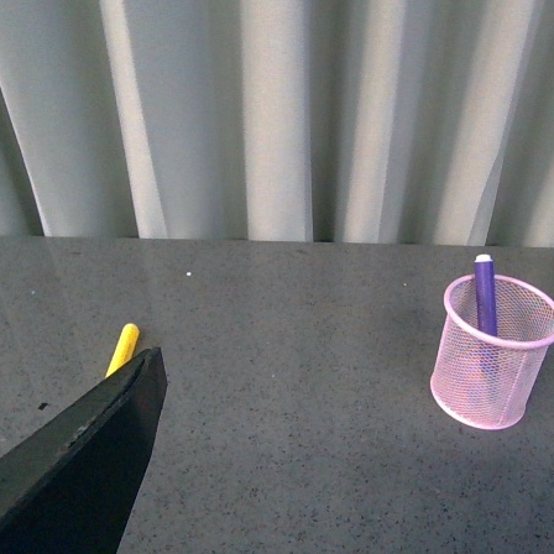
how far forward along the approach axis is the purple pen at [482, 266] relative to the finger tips Around 26.9cm.
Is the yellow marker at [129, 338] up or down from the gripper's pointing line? Down.
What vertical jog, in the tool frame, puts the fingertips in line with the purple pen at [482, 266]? 13.2cm down.
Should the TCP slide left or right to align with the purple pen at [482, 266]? Right.
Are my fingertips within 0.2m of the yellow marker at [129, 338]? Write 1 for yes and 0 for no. 0
